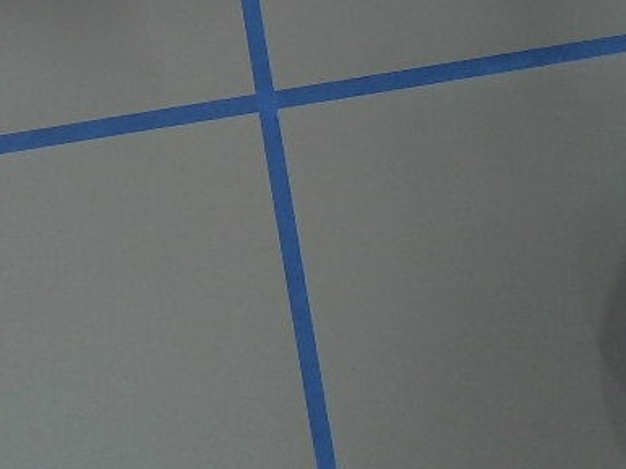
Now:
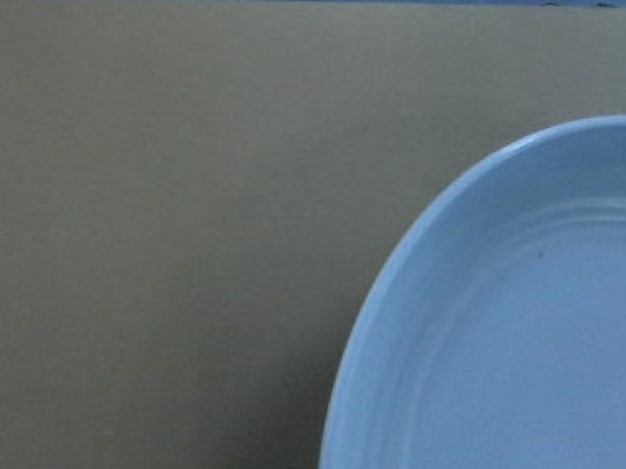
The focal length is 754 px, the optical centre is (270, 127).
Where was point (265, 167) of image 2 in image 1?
out of view
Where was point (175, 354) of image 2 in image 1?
out of view
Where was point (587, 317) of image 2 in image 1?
out of view
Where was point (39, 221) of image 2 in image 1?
[581, 180]
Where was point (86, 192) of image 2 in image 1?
[600, 164]
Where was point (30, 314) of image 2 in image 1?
[583, 224]
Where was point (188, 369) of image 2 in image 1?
out of view
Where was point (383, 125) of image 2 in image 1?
out of view
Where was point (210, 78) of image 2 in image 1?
out of view
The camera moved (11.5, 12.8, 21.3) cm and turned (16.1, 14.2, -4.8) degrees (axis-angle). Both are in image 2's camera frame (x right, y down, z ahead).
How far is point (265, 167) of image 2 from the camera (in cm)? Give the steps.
Match in image 1: out of view, so can't triangulate
Depth by eye: about 21.3 cm
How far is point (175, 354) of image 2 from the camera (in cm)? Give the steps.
Match in image 1: out of view, so can't triangulate
Depth by eye: about 19.0 cm
